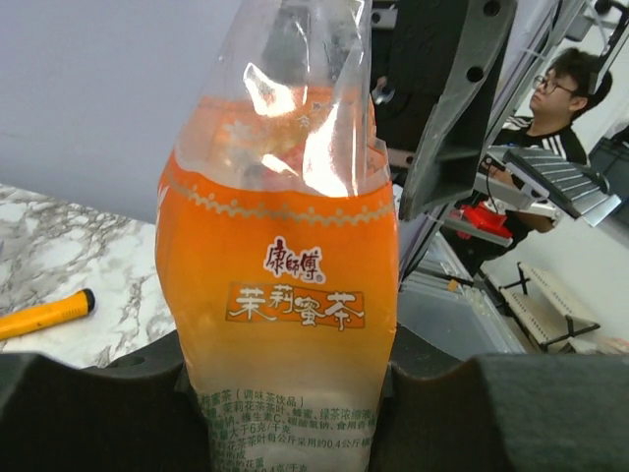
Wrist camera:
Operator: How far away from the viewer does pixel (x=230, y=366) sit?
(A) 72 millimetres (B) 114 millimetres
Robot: A
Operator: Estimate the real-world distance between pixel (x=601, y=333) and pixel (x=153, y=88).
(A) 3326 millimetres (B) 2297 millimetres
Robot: B
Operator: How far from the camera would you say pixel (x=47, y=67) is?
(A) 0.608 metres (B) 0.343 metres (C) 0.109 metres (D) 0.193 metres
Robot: A
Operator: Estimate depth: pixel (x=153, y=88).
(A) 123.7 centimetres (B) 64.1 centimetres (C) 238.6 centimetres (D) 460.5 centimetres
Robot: B
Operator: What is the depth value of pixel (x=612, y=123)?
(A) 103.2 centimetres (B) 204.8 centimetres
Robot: B
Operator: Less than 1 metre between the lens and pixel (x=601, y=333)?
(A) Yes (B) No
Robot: B
